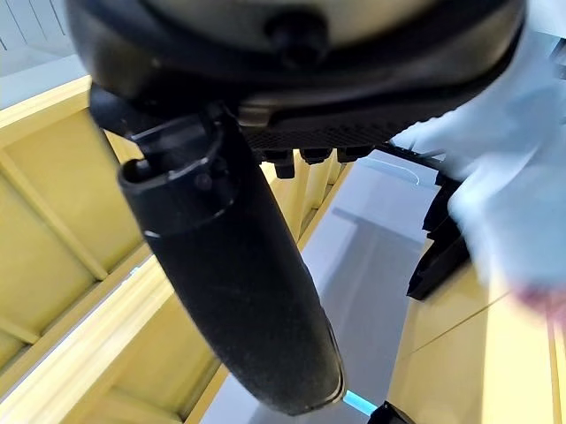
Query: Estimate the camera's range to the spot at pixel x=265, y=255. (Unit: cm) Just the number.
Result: 6.1
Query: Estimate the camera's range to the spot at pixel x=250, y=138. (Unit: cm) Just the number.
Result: 6.9
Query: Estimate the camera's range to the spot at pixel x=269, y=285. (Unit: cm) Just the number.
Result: 6.3
